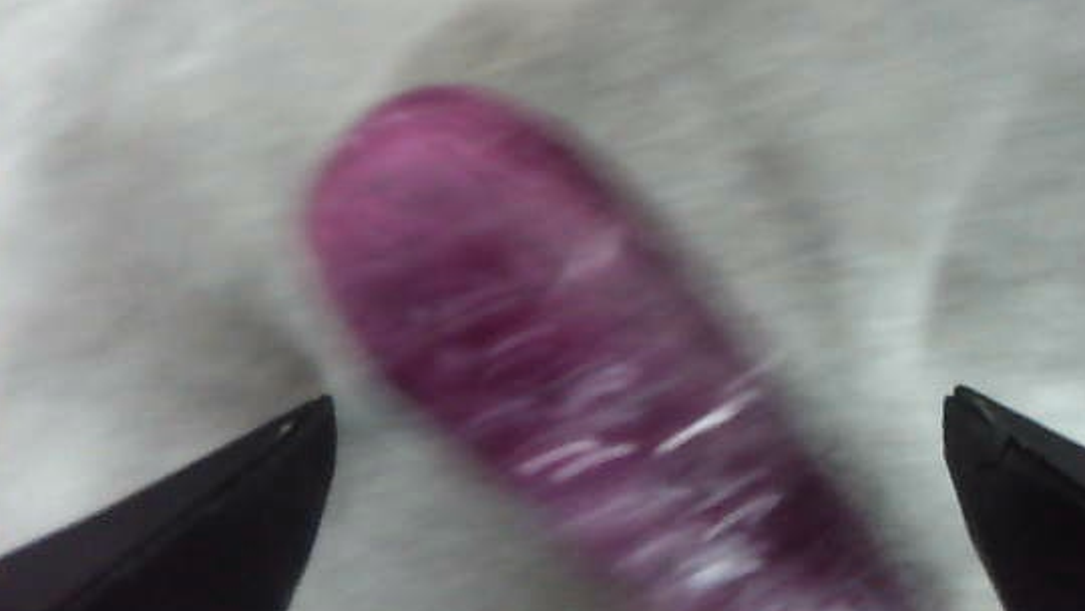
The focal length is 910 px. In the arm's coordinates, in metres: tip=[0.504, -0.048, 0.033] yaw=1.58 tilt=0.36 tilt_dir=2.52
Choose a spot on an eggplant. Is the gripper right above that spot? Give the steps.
Eggplant: pixel (607, 417)
Going straight down, the gripper lands at: (641, 421)
Error right in the picture ≈ -0.008 m
Error up in the picture ≈ 0.007 m
Picture right, in the arm's axes = (cos(yaw), sin(yaw)) = (cos(1.58), sin(1.58)) = (-0.009, 1.000)
Picture up, in the arm's axes = (-sin(yaw), cos(yaw)) = (-1.000, -0.009)
Move = error right × picture right + error up × picture up = -0.008 × (-0.009, 1.000) + 0.007 × (-1.000, -0.009) = (-0.007, -0.008) m
New position = tip + move = (0.504, -0.048) + (-0.007, -0.008) = (0.497, -0.056) m
Distance to move = √((-0.007)² + (-0.008)²) = 0.011 m
Lined up (within 0.02 m)? 0.011 < 0.02, so yes
